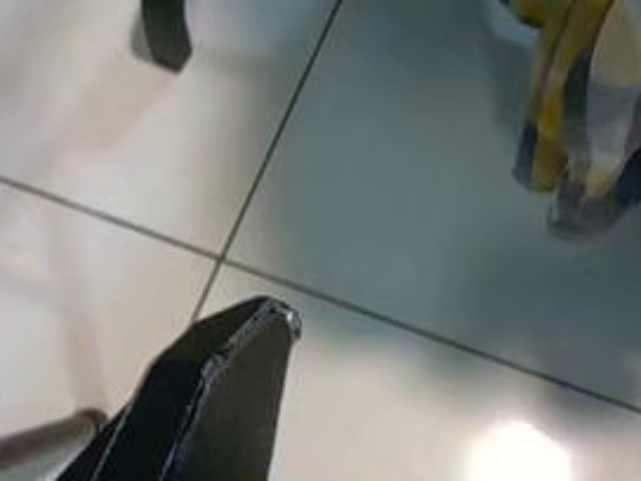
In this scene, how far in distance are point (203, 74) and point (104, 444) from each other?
718 millimetres

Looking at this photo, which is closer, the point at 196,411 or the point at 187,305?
the point at 196,411

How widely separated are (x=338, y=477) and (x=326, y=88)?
30.6cm

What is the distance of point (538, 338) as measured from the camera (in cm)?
71.0

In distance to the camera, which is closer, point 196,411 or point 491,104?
point 196,411

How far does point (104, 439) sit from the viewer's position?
0.280ft

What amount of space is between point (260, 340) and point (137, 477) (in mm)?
45

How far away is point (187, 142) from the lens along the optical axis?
76.5 cm

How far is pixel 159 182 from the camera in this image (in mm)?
755

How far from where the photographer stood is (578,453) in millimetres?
684

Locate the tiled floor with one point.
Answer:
[22,71]

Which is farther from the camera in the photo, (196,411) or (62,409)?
(62,409)

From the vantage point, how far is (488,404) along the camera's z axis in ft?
2.285

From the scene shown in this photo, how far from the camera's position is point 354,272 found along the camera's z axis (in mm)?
730

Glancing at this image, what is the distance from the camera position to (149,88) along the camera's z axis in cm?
78.0

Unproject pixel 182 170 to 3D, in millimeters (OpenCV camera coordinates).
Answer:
(-103, -53, 758)

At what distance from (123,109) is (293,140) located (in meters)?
0.132

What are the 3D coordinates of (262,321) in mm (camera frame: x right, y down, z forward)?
(-7, 11, 126)
